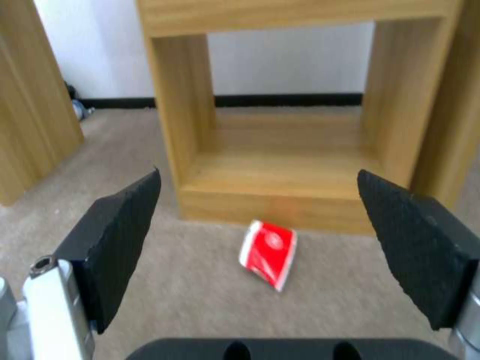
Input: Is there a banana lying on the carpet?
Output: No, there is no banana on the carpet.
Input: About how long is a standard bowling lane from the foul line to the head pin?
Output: It is 60 feet, or about 18.3 metres, long.
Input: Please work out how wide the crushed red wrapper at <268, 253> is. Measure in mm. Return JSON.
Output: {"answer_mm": 127}
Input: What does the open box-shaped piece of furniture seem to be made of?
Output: Light-coloured wood or wood veneer
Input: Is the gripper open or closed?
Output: It is open.
